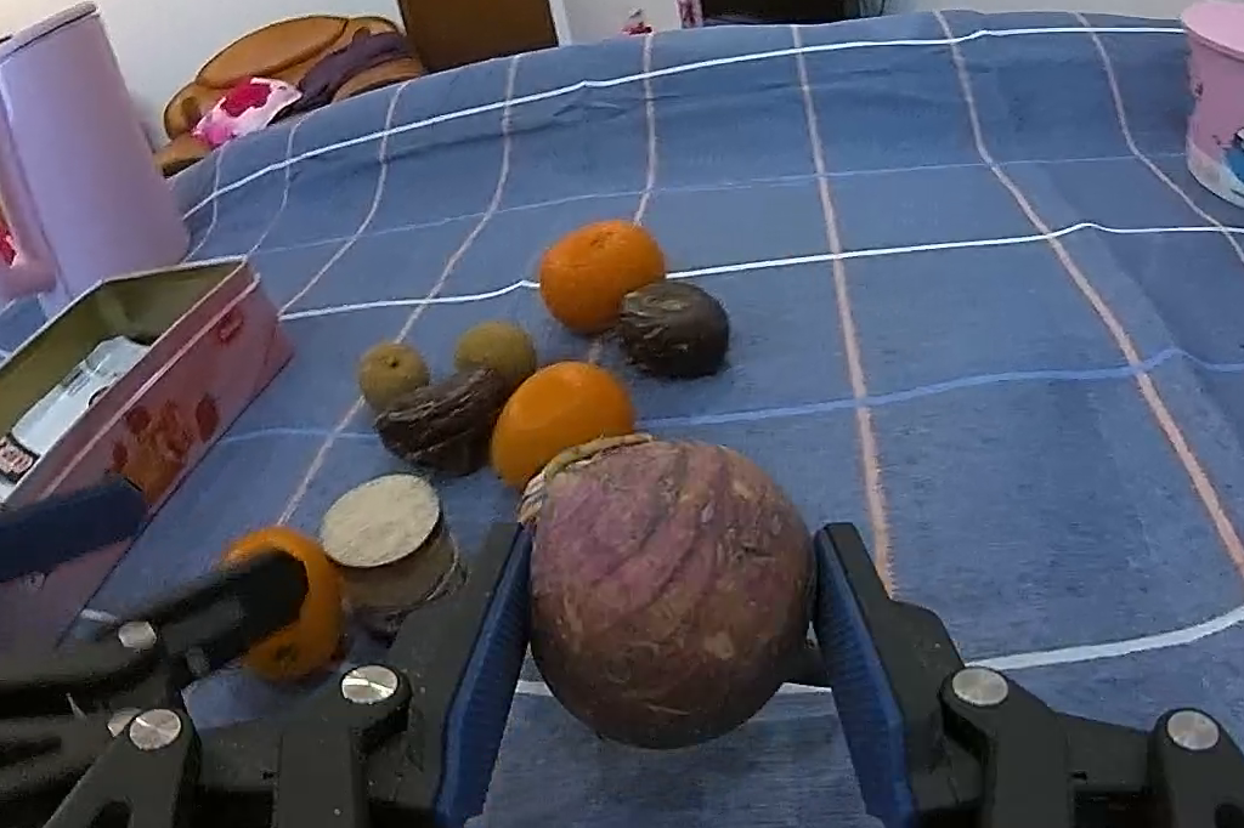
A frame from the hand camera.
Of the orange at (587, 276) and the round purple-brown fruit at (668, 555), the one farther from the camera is the orange.
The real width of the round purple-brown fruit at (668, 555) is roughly 1.6 inches.
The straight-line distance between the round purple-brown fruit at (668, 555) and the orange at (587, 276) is 6.8 inches.
